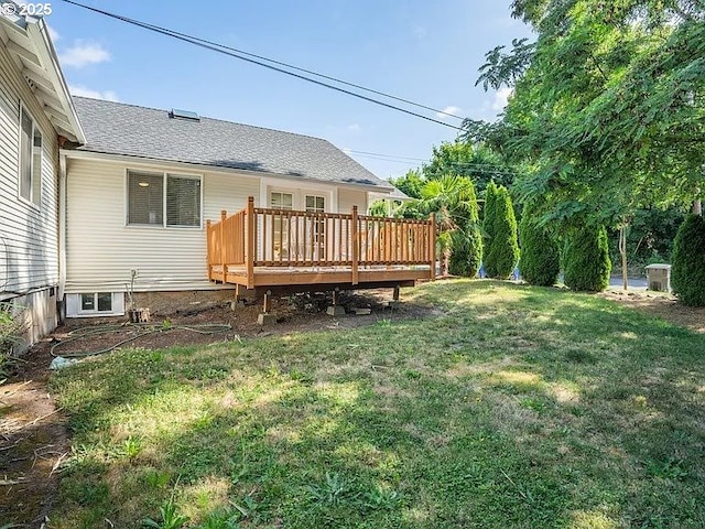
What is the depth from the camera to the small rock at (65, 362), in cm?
440.8
